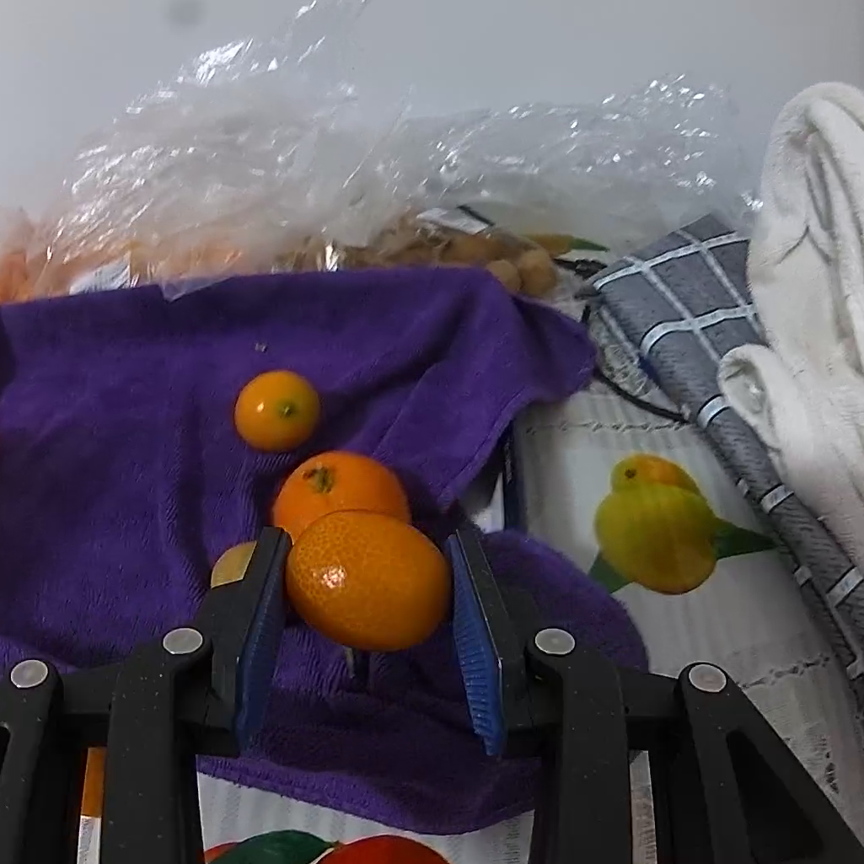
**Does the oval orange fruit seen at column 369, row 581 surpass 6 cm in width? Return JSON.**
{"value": false}

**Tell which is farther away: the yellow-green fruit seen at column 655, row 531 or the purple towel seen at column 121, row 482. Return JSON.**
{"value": "purple towel"}

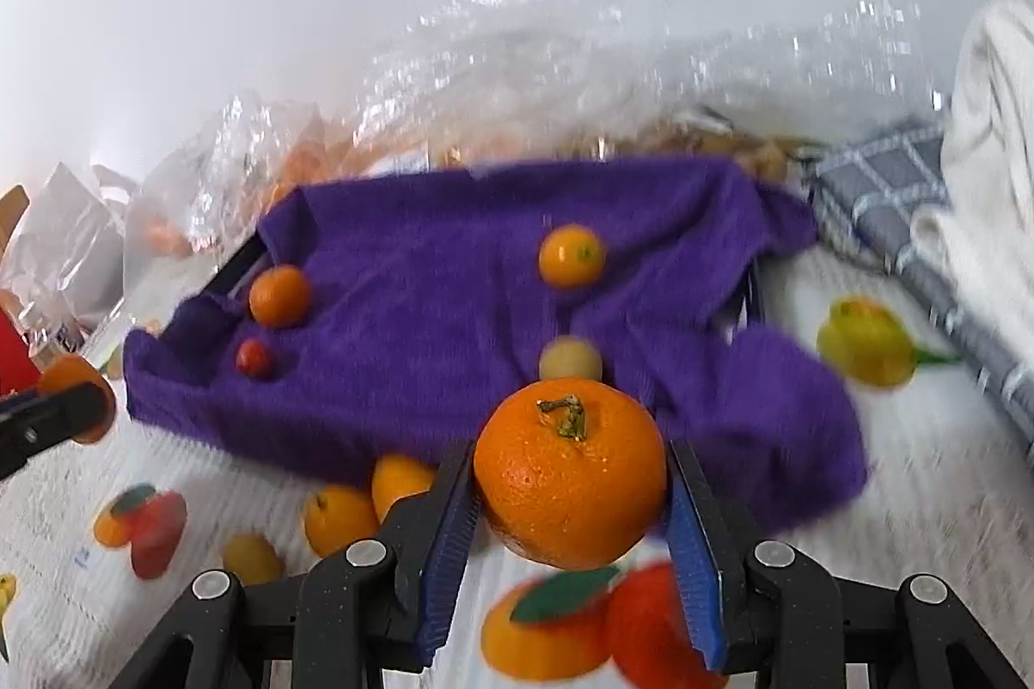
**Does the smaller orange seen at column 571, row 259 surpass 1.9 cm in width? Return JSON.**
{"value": true}

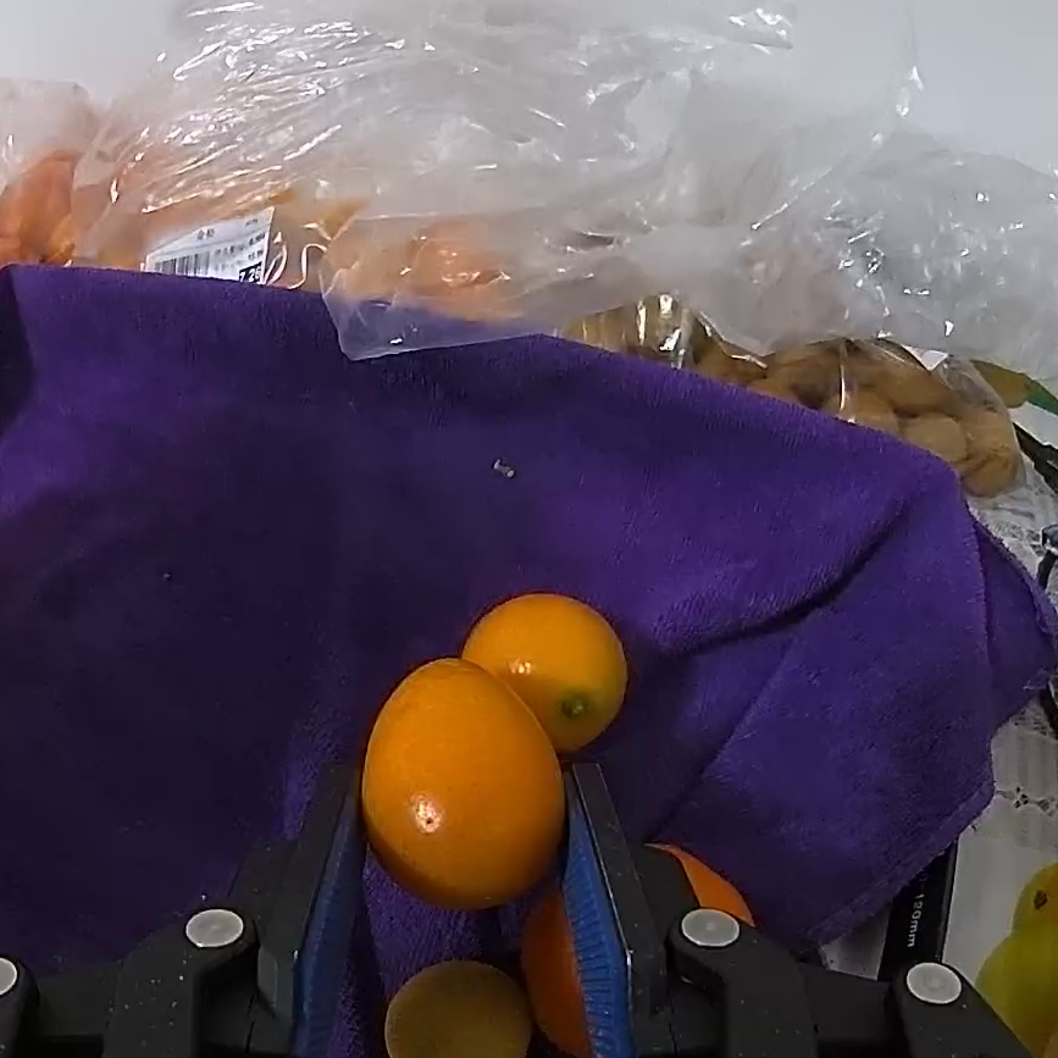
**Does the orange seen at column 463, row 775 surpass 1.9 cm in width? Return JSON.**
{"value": true}

